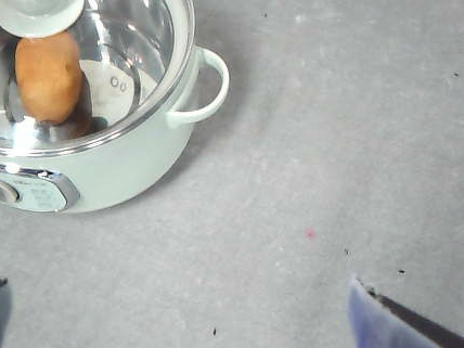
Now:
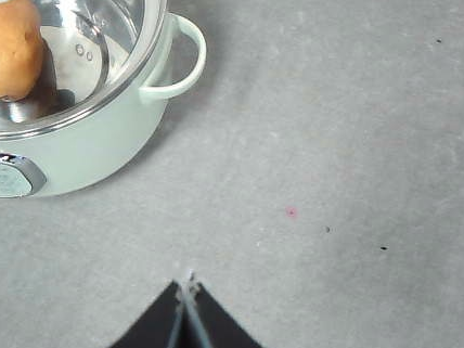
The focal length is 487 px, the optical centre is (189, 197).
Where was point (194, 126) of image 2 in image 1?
[218, 151]
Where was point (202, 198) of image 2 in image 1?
[224, 219]
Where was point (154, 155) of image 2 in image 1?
[180, 177]
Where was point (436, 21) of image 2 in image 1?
[453, 55]
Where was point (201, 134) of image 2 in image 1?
[224, 159]
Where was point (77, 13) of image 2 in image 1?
[113, 48]
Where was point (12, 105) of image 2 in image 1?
[52, 128]
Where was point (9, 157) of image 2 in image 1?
[47, 173]
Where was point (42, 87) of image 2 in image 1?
[79, 113]
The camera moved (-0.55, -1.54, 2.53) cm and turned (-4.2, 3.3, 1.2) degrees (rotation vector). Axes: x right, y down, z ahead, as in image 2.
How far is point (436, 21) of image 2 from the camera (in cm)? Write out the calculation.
Match in image 1: (453, 55)
Lens distortion: small
Without the rotation = (453, 55) rotated by (4.2, -3.3, -1.2) degrees = (420, 15)
Shift in x = 420 - 436 = -16 px
Pixels from centre = 420 - 189 = 231 px
Depth = (focal length * move right - pixels from centre * move ahead) / shift = (487 * (-0.55) - 231 * 2.53) / (-16) = (-267.85 - 584.43) / (-16) = -852.28 / (-16) = 53.3 cm
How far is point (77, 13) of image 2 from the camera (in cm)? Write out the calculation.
Match in image 1: (113, 48)
Lens distortion: small
Without the rotation = (113, 48) rotated by (4.2, -3.3, -1.2) degrees = (78, 8)
Shift in y = 8 - 13 = -5 px, too small to triangulate
Estimated depth: about 47.2 cm
